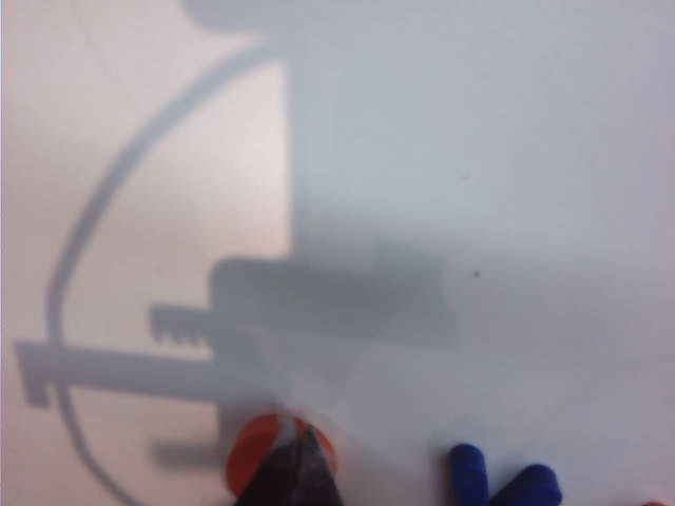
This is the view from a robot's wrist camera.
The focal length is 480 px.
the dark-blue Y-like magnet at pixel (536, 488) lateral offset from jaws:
right: 0.048 m
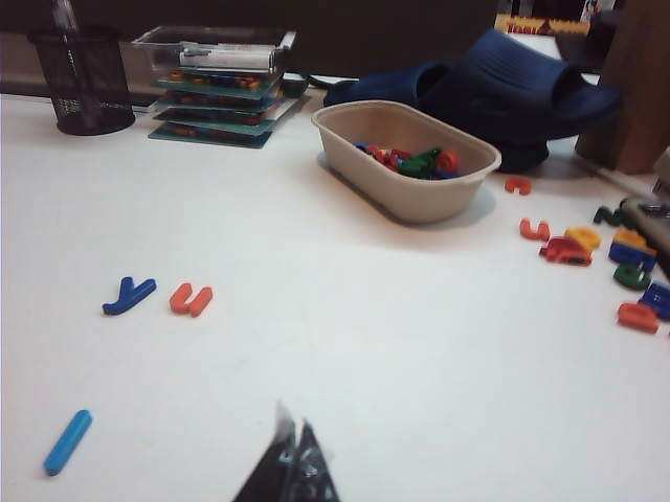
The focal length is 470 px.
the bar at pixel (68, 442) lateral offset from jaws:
left: 0.120 m
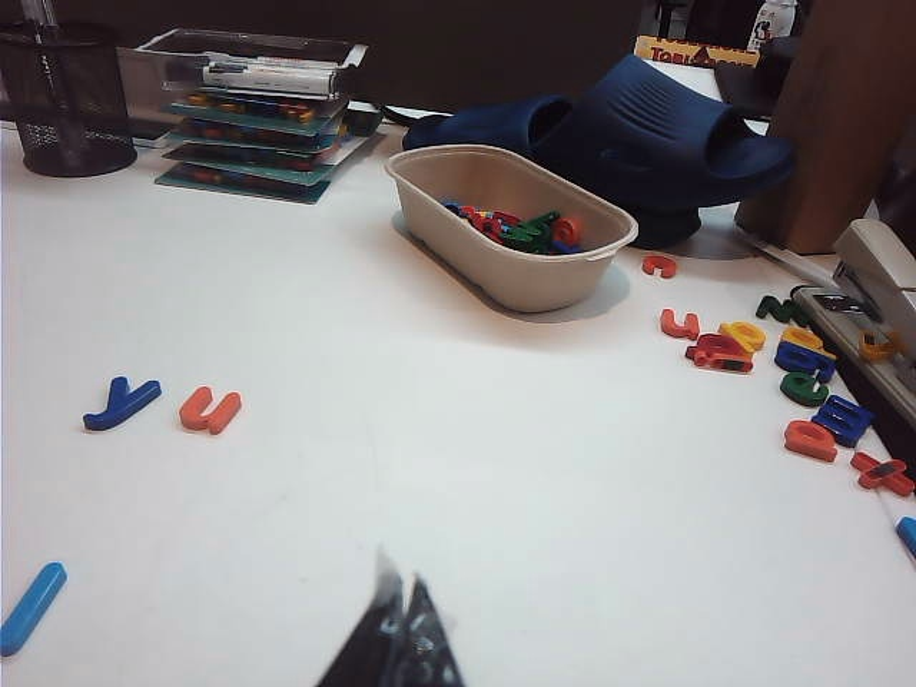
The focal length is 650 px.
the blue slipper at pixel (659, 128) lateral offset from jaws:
right: 0.137 m
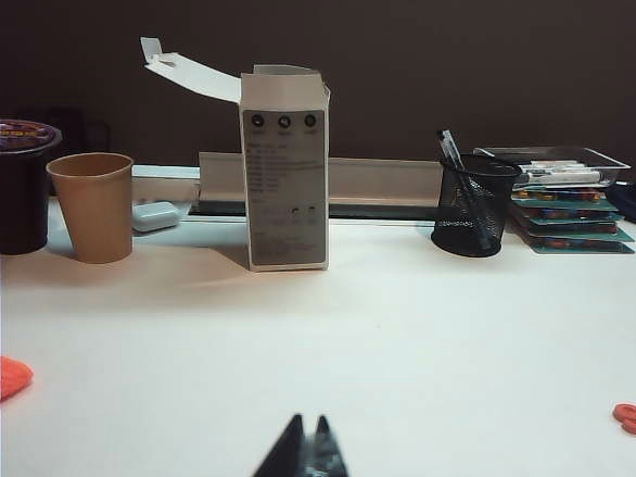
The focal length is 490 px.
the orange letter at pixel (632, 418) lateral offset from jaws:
right: 0.197 m
